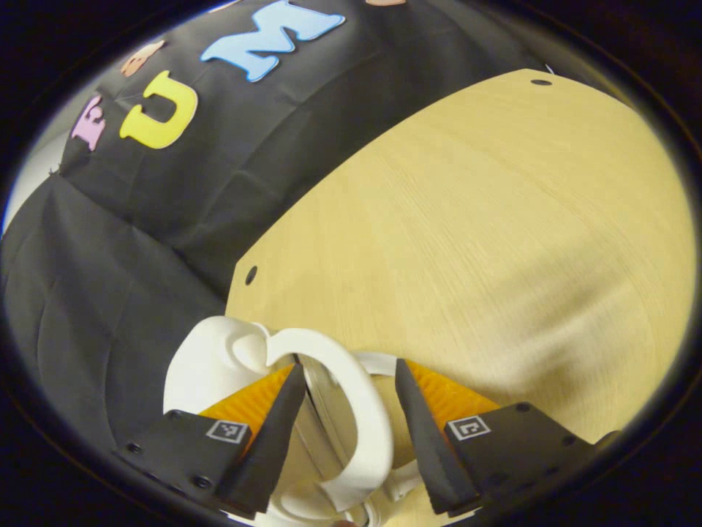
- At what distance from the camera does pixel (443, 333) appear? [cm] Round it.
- 17 cm
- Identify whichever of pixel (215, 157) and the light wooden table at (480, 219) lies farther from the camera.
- pixel (215, 157)
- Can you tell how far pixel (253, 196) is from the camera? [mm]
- 806 mm
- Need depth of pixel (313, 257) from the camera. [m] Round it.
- 0.38 m
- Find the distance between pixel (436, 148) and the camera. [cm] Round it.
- 30 cm
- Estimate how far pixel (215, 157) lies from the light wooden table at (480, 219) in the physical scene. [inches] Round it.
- 36 in
